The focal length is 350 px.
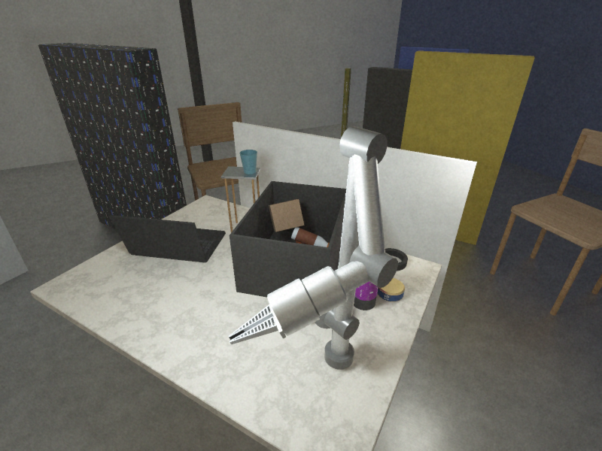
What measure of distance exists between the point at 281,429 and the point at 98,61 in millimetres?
1993

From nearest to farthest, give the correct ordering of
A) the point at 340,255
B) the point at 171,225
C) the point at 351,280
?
the point at 351,280 < the point at 340,255 < the point at 171,225

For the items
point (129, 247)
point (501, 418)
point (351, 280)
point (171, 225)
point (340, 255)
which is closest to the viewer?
point (351, 280)

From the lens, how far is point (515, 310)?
1897 millimetres

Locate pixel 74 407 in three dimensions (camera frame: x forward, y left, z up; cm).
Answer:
(142.9, 92.8, -74.6)

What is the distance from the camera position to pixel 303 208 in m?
1.373

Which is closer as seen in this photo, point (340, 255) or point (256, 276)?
point (340, 255)

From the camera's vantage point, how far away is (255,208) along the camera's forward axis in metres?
1.191

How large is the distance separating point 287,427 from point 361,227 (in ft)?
1.592

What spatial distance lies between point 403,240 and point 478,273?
87.2 centimetres

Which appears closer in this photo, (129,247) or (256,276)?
(256,276)

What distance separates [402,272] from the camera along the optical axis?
1.223 meters

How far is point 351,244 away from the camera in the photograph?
0.714m

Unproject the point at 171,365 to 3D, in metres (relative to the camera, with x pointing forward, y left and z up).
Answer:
(0.899, 0.332, -0.361)

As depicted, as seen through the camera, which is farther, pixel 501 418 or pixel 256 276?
pixel 501 418

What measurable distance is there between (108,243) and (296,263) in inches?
76.87

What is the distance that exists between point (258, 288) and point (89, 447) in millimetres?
924

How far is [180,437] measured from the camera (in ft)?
4.366

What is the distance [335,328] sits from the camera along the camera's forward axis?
0.830 m

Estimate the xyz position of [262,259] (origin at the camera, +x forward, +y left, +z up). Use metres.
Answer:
(1.040, 0.115, -0.102)

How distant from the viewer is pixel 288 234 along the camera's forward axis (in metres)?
1.425

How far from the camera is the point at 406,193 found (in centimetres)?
149.3

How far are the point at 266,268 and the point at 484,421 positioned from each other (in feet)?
3.614
